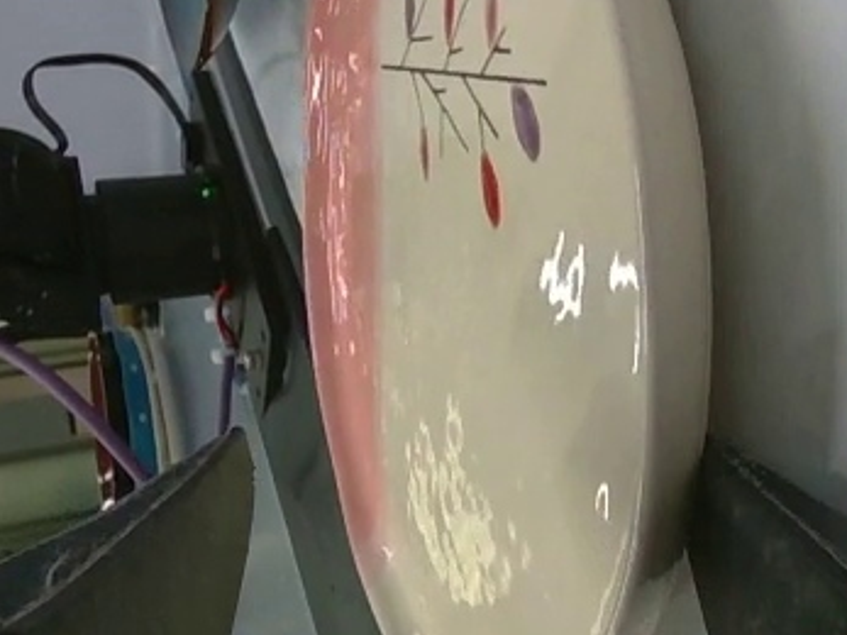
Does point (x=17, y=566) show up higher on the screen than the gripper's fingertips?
No

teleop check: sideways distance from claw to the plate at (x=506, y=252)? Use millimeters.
Right: 7 millimeters

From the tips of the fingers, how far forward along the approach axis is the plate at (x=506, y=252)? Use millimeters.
49 millimeters

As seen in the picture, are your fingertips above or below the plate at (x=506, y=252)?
Below

